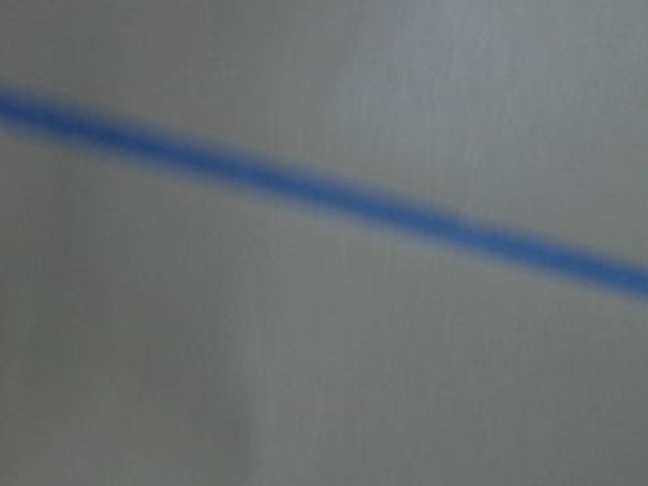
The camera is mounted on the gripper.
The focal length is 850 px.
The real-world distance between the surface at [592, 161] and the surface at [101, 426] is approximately 18.3 centimeters.
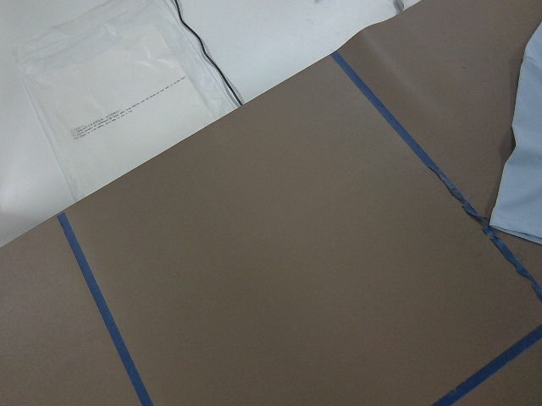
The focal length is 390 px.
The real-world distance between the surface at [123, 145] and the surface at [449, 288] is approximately 50.1 centimeters.
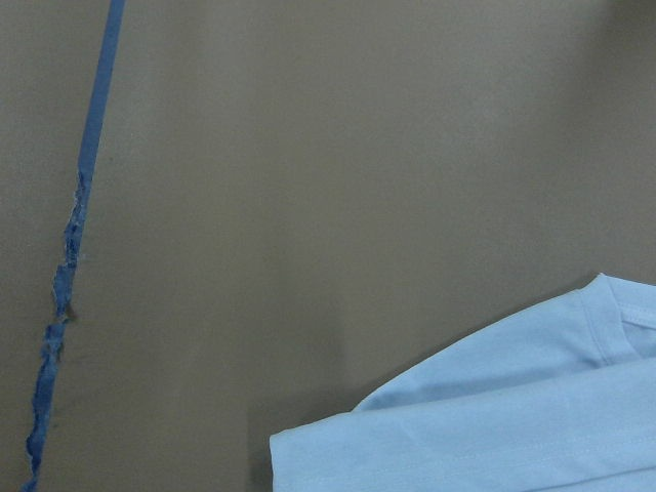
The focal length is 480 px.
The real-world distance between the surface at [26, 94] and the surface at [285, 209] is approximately 17.7 centimeters.
